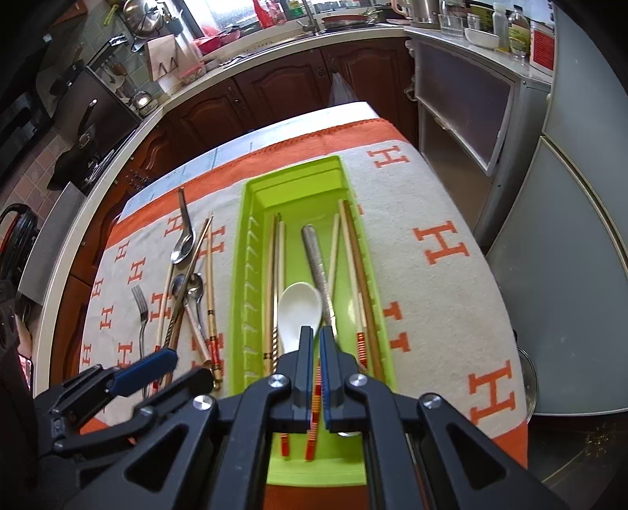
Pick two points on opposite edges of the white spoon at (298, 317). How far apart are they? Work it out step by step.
Real size ≈ 3.9 cm
Edges: (277, 317), (321, 317)
Size in the image = 321 - 277 = 44 px
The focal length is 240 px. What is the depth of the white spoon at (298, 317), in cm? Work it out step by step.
Depth = focal length * real size / size in the image = 240 * 3.9 / 44 = 21.3 cm
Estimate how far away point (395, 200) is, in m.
0.253
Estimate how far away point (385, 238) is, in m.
0.234
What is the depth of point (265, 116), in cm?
87.5
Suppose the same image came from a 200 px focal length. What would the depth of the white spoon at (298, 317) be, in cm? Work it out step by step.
Depth = focal length * real size / size in the image = 200 * 3.9 / 44 = 17.7 cm
